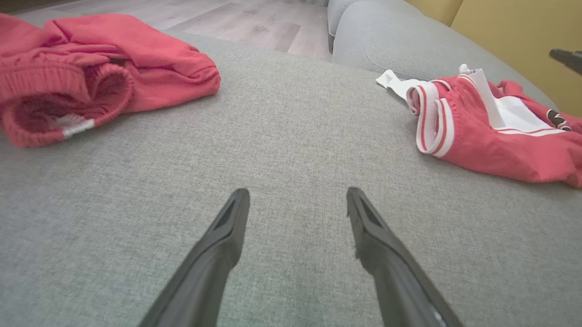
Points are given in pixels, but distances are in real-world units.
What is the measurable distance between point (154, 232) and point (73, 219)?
1.77 inches

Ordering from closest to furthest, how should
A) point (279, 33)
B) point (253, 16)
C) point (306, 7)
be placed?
point (279, 33) < point (253, 16) < point (306, 7)

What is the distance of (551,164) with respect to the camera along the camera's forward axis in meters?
0.203

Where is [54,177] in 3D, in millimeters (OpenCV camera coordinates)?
(-145, 8, 149)

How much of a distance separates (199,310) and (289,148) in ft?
0.474

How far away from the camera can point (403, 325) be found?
0.184ft

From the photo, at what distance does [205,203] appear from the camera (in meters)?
0.150

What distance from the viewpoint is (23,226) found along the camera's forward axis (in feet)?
0.415

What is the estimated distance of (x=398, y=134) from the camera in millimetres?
231

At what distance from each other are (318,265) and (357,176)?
7.6cm

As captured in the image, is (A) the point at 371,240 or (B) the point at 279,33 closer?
(A) the point at 371,240

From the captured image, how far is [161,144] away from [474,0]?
1.628 m

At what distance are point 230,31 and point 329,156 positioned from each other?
1.767 meters

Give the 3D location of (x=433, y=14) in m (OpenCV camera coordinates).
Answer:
(0.903, -0.941, 1.546)

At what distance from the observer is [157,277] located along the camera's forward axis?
12.0 cm

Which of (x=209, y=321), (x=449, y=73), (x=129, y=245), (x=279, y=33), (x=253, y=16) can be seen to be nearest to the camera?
(x=209, y=321)

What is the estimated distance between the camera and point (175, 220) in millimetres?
140

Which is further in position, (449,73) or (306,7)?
(306,7)

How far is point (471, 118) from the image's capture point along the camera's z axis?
0.662ft

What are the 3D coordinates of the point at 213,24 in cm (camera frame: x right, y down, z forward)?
(-52.6, -94.5, 171.6)

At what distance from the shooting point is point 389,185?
180 millimetres

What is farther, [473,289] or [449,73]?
[449,73]

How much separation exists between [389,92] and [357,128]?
0.384 feet
